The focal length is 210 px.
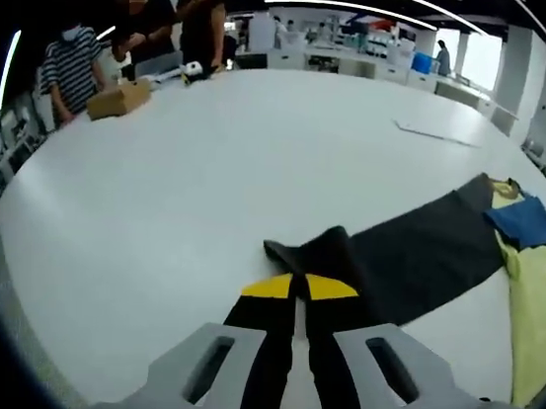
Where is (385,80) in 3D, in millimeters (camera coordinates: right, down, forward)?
(1197, -1342, 1736)

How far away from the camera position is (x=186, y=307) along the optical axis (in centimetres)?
16.1

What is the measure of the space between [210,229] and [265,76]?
77.2cm

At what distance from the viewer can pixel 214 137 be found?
37.5 centimetres

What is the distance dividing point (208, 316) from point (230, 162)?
224 mm

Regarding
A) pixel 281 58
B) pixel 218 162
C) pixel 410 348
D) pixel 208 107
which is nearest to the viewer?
pixel 410 348

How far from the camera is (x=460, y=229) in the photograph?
0.19 m

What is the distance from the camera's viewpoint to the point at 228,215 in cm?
23.7

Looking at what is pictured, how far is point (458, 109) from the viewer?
23.56 inches

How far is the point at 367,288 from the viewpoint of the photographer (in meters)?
0.16

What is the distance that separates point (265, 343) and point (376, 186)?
0.833ft

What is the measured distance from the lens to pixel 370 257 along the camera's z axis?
0.587ft

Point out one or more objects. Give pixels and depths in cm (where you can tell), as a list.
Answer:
- thin strip (431, 135): 37.4 cm
- cardboard box (118, 99)
- blue sleeve (522, 221)
- grey sleeve (408, 251): 17.8 cm

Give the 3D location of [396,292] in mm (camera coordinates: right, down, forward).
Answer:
(105, 81, 149)

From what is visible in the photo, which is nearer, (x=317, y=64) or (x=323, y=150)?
(x=323, y=150)

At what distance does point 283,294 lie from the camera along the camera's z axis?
96 millimetres

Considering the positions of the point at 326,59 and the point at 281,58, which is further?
the point at 326,59

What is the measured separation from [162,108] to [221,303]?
64.6 centimetres
